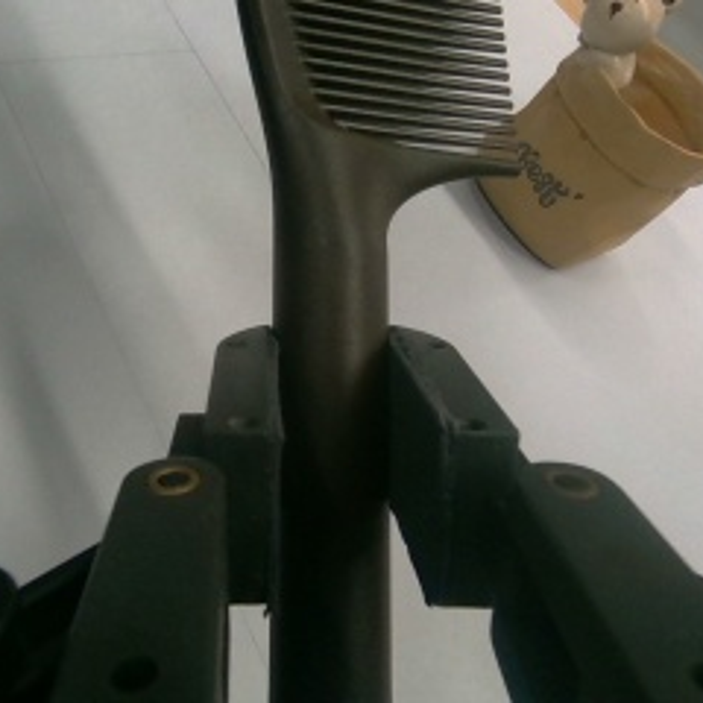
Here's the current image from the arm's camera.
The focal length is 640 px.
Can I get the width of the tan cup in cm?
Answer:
about 7.0 cm
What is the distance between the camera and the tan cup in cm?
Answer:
about 24.9 cm
